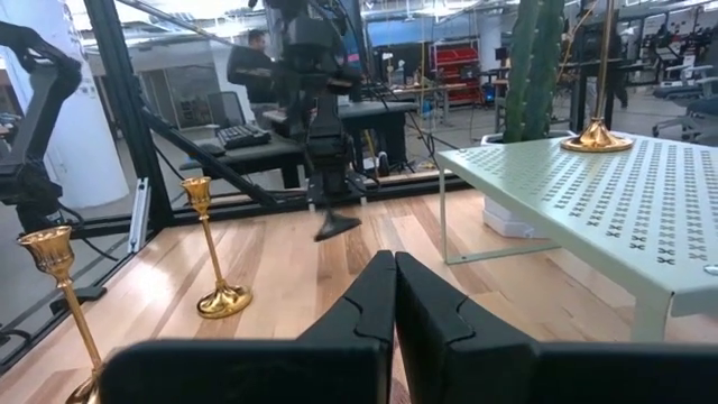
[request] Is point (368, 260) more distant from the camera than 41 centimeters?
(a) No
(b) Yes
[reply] b
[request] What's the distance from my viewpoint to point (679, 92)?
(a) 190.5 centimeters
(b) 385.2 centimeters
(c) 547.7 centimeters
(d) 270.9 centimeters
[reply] b
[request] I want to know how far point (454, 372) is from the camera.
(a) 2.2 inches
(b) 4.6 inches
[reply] a
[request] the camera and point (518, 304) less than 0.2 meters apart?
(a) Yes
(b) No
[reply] b
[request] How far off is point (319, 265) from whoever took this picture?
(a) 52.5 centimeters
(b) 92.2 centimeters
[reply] a
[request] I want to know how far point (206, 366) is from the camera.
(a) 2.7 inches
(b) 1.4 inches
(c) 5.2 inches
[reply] b
